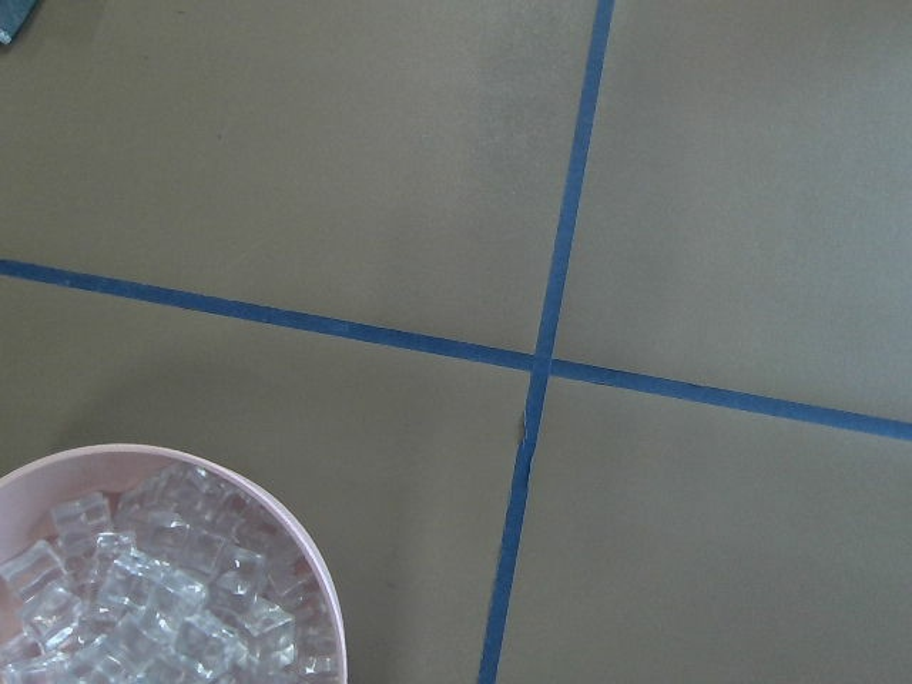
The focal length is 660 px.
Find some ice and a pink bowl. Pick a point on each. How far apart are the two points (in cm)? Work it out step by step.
Ice: pixel (26, 573), depth ≈ 32.9 cm
Pink bowl: pixel (59, 478), depth ≈ 31.0 cm
Offset in the image plane ≈ 5.9 cm
Depth offset = 32.9 − 31.0 = 1.9 cm
Distance = √(offset in the image plane² + depth offset²) = √(5.9² + 1.9²) = 6.2 cm
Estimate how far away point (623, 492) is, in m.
0.381
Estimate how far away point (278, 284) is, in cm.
39.7
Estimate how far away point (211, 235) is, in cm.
40.1
